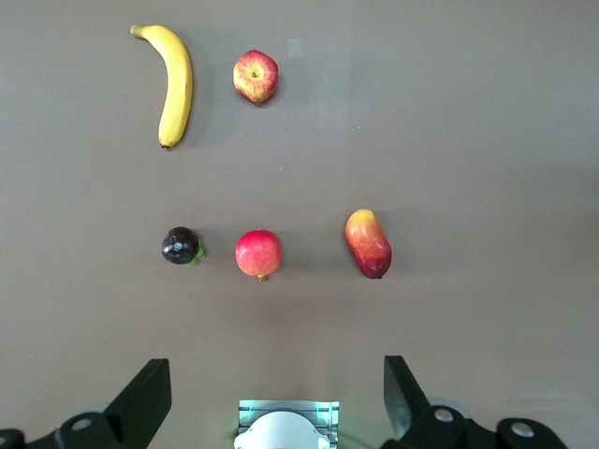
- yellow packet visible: No
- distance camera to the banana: 558 mm
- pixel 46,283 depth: 660 mm
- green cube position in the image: Green cube not visible
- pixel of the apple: 256,77
